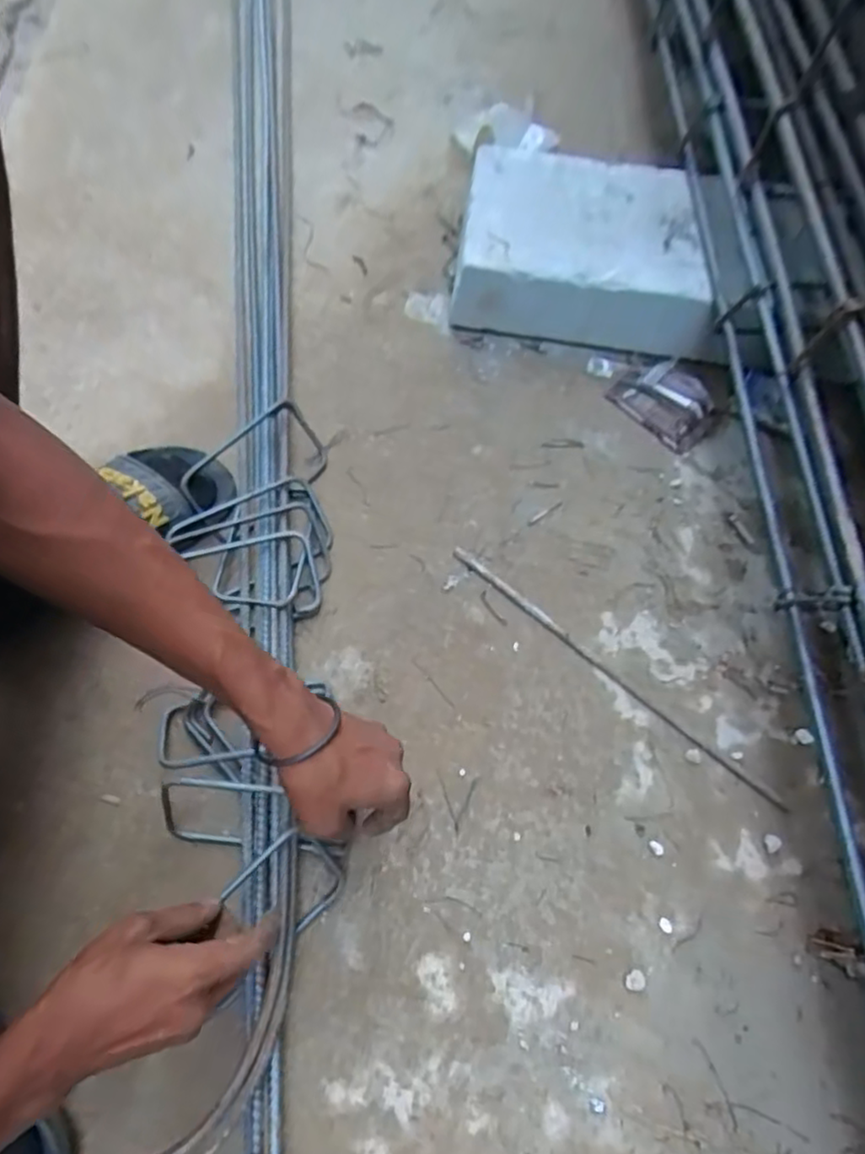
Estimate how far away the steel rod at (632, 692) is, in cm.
58.4
